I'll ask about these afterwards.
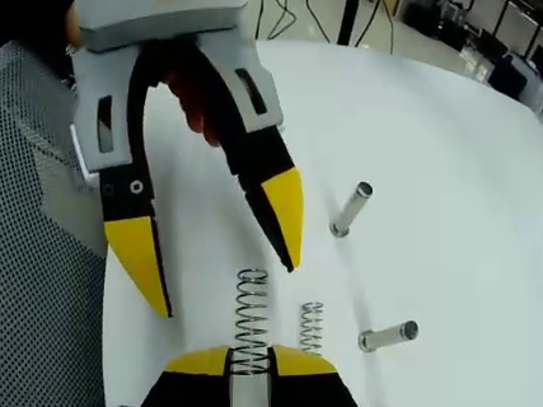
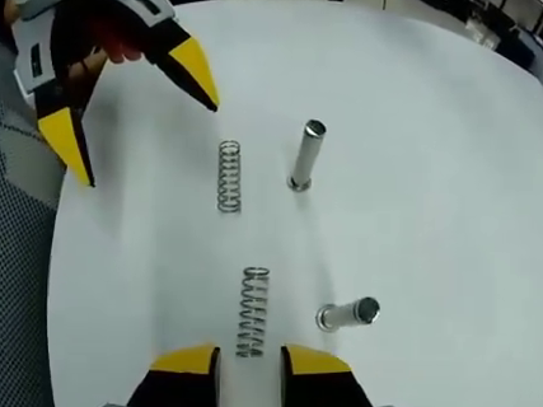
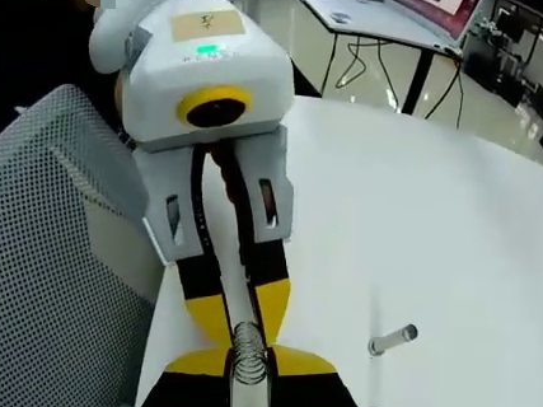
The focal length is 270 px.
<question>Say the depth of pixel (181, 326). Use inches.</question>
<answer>Roughly 7.9 inches.</answer>
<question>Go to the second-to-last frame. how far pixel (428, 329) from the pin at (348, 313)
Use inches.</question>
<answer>Roughly 3.7 inches.</answer>
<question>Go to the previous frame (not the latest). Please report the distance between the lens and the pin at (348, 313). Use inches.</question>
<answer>Estimated at 4.2 inches.</answer>
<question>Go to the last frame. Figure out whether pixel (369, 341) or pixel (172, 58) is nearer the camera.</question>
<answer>The closer one is pixel (172, 58).</answer>
